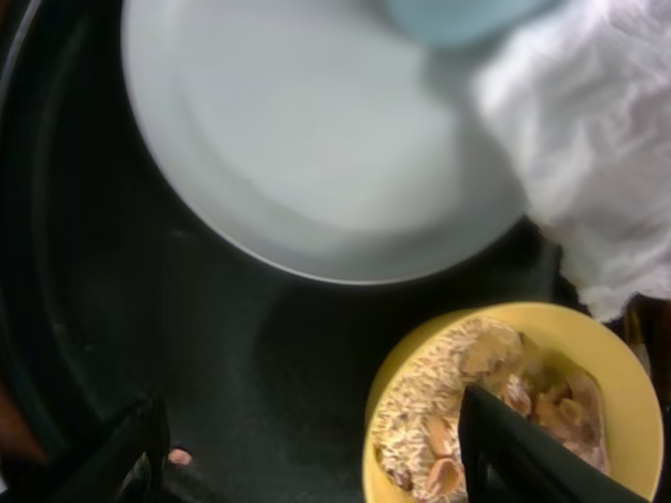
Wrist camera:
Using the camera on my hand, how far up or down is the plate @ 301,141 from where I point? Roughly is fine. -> 0.03 m up
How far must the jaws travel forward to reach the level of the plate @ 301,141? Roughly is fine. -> 0.13 m
